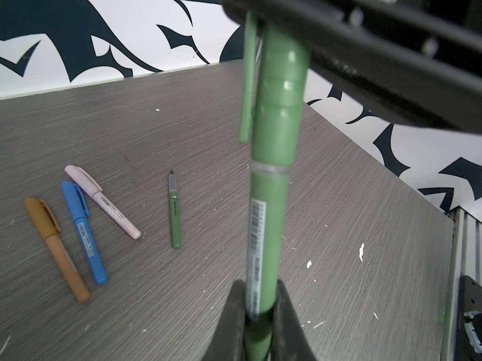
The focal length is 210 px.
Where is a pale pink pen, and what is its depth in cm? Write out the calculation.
Position in the image: (79, 175)
Endpoints: (68, 165), (140, 235)
Size in pixels = sqrt((140 - 68)^2 + (235 - 165)^2) = 100 px
True size ≈ 14.3 cm
Distance = focal length * true size / size in pixels = 210 * 14.3 / 100 = 30.0 cm
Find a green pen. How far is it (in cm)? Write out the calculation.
Position in the image: (173, 199)
Endpoints: (172, 169), (176, 249)
Size in pixels = sqrt((176 - 172)^2 + (249 - 169)^2) = 80 px
True size ≈ 12.6 cm
Distance = focal length * true size / size in pixels = 210 * 12.6 / 80 = 33.1 cm
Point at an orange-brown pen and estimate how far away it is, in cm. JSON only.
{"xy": [43, 218], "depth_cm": 25.0}
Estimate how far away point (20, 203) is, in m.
0.259
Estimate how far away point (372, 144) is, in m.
0.638
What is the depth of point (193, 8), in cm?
51.1
